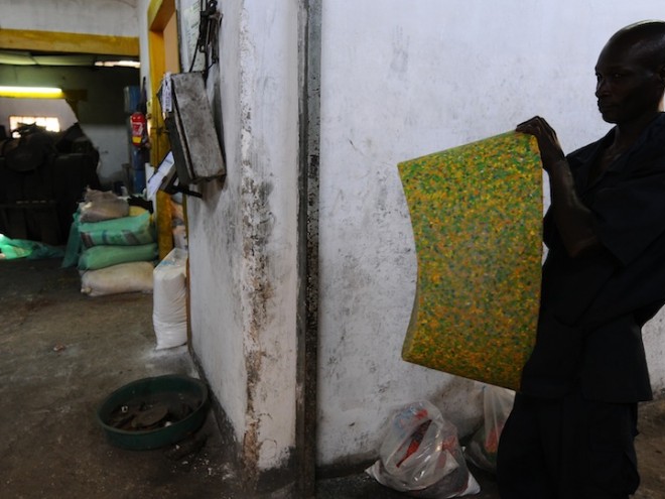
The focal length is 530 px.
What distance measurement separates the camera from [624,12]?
92.2 inches

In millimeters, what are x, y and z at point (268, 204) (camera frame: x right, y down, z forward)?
(-232, -163, 1901)

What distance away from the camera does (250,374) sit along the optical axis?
2.02 m

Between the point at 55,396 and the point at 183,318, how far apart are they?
0.89 meters

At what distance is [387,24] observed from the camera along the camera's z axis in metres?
1.93

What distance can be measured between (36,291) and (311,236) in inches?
152

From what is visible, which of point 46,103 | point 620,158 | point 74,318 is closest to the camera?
point 620,158

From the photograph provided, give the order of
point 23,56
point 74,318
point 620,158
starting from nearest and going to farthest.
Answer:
point 620,158, point 74,318, point 23,56

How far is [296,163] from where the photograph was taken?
1.92 m

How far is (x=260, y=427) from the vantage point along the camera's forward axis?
2064mm

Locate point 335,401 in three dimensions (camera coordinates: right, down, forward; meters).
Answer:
(0.01, 0.62, 2.17)

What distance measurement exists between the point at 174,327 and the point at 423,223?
2456 mm

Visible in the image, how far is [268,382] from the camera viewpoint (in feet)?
6.70

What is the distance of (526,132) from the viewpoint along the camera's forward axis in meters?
1.36

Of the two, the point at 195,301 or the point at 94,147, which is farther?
the point at 94,147

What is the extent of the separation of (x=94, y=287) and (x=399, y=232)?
11.1 ft

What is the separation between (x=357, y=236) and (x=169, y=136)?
97 cm

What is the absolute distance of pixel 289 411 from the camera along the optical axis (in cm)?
211

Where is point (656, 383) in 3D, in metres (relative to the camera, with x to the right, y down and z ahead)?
(1.70, 0.70, 2.91)

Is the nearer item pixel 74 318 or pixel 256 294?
pixel 256 294

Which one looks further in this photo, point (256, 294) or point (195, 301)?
point (195, 301)

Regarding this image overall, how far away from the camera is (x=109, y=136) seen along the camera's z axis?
30.2 ft

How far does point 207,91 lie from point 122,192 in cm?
583
